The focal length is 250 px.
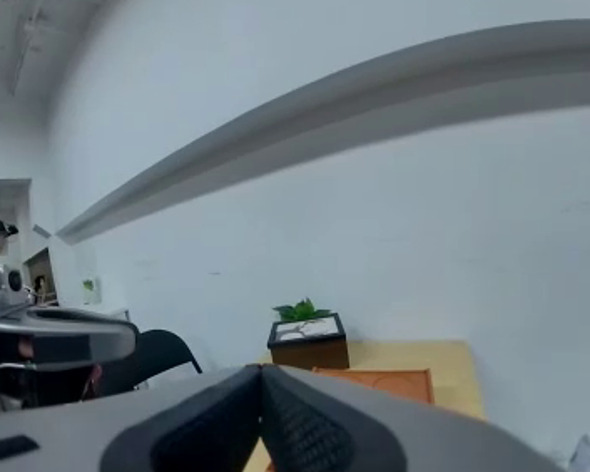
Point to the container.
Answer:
(381, 385)

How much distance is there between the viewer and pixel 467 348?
0.609 metres

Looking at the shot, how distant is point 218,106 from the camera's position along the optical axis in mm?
784

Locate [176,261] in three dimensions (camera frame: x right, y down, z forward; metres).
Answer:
(-0.628, 0.138, 1.237)

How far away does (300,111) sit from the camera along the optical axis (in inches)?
31.45

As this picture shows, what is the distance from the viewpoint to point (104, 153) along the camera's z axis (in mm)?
1254

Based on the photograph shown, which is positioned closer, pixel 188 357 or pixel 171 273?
pixel 188 357

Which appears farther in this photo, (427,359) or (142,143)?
(142,143)

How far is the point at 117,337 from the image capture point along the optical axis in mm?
152

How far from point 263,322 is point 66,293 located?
283.9 centimetres

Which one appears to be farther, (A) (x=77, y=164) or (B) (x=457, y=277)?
(A) (x=77, y=164)

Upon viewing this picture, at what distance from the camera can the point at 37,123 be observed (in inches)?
81.06

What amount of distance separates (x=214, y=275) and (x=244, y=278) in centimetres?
18.1

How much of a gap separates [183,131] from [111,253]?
1392mm

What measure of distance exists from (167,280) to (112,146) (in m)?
0.859

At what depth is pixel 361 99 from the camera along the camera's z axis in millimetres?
734

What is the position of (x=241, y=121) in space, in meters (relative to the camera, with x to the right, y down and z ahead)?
(-0.172, -0.386, 0.790)

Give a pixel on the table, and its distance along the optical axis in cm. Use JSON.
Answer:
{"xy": [467, 367], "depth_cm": 53.2}

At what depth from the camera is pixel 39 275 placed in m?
3.357
